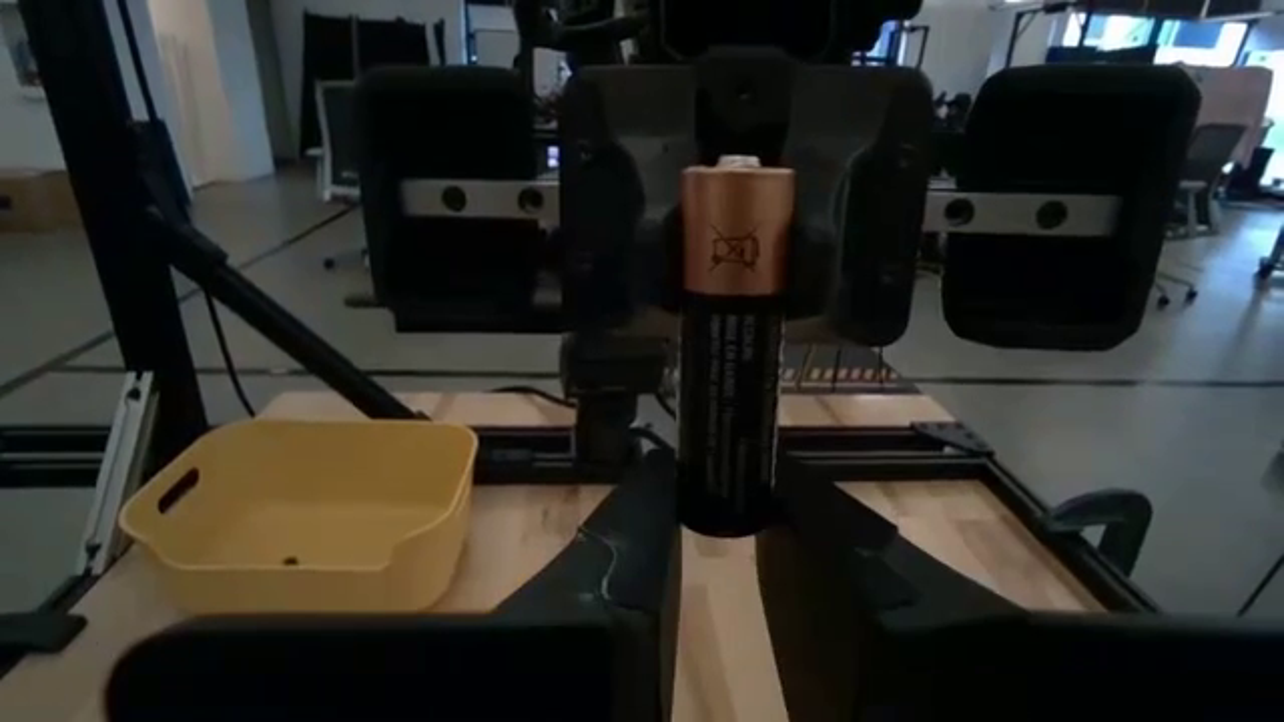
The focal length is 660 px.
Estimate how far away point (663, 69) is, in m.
0.137
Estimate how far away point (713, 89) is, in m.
0.140
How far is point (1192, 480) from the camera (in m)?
2.265
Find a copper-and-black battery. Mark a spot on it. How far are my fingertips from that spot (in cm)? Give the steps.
Where the fingertips would meet: pixel (712, 475), depth ≈ 10.9 cm
Copper-and-black battery: pixel (737, 193), depth ≈ 7.8 cm
Forward = object depth - fingertip depth = 7.8 - 10.9 = -3.1 cm
Right of the fingertips ≈ 0.0 cm
Down from the fingertips ≈ -3.9 cm
Distance = √(forward² + right² + down²) = √((-3.1)² + 0.0² + (-3.9)²) = 5.0 cm
